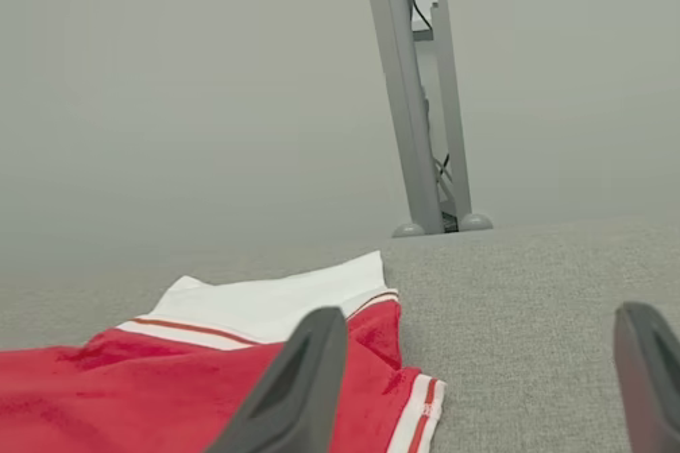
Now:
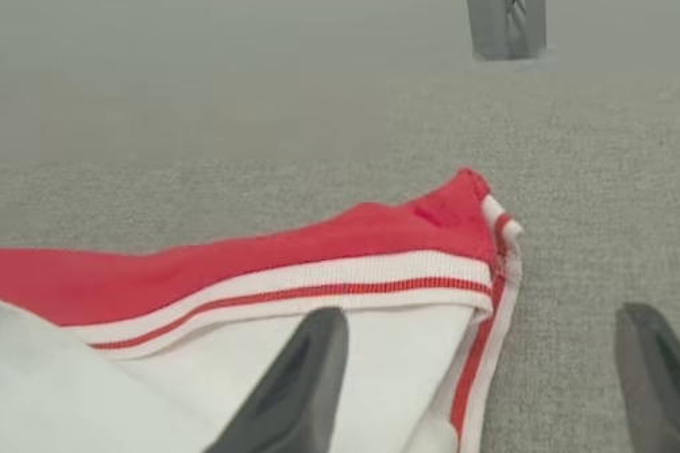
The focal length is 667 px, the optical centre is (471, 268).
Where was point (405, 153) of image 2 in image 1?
hidden
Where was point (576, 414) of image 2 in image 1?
out of view
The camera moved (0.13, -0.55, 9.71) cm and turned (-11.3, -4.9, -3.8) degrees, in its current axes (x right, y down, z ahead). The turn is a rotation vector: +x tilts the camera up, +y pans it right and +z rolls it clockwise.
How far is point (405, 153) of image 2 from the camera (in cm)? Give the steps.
In image 1: hidden, so can't triangulate
Estimated depth ~ 26.7 cm
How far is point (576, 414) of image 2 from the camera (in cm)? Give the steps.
In image 1: out of view, so can't triangulate
Estimated depth ~ 15.9 cm
